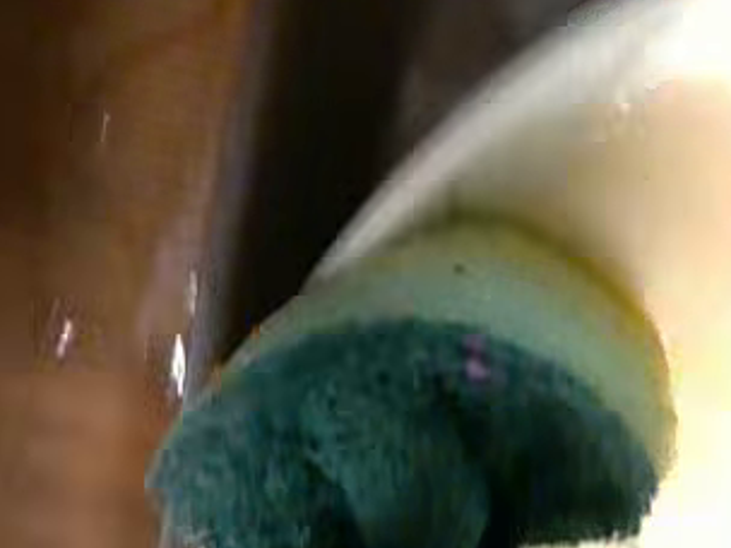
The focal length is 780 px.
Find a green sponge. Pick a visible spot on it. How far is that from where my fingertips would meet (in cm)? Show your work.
Where the fingertips would meet: pixel (409, 506), depth ≈ 9.5 cm
Green sponge: pixel (431, 412), depth ≈ 7.5 cm
Forward = object depth − fingertip depth = 7.5 − 9.5 = -2.0 cm
Right of the fingertips ≈ 0.2 cm
Down from the fingertips ≈ -1.6 cm
Straight-line distance = √(forward² + right² + down²) = √((-2.0)² + 0.2² + (-1.6)²) = 2.6 cm
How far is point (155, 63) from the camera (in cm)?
9.5
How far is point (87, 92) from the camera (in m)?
0.10
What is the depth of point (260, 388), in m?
0.08
